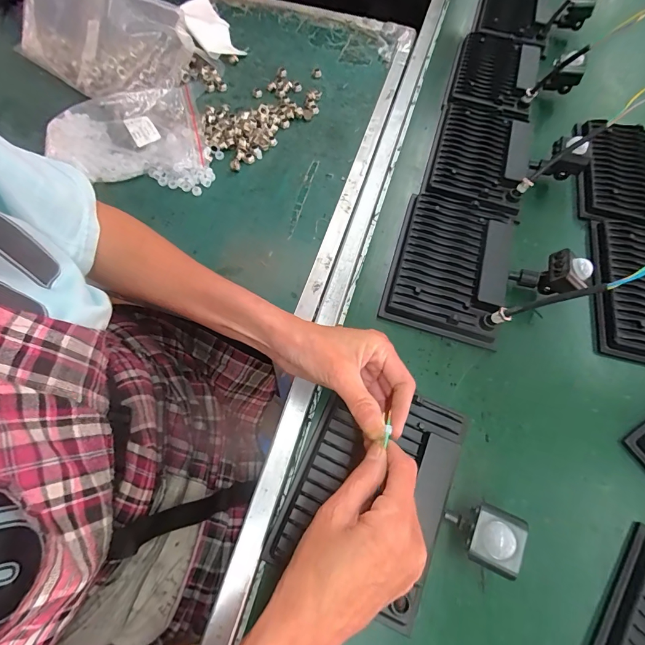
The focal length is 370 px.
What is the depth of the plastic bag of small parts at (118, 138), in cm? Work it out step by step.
Endpoints: (44, 151), (202, 137)
Real span ≈ 19.8 cm
Apparent span = sqrt((202 - 44)^2 + (151 - 137)^2) = 159 px
Distance from the camera = focal length * real span / apparent span = 370 * 19.8 / 159 = 46.1 cm
